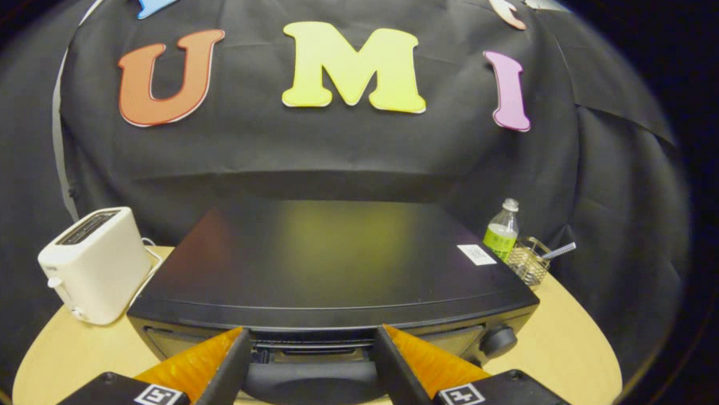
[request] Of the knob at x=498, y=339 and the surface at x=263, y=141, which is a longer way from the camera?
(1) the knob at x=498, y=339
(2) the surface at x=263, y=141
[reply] 2
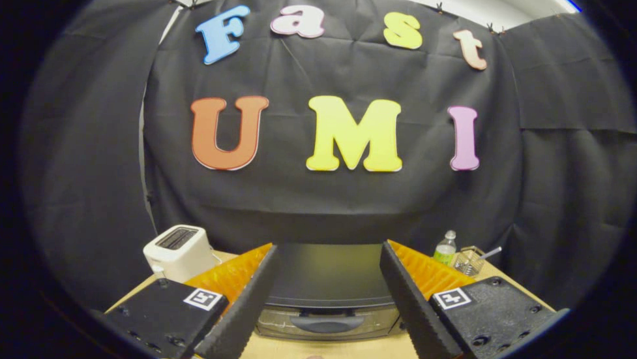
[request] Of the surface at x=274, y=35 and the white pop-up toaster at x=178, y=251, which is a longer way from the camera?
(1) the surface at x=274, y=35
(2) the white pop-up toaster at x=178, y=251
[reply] 1
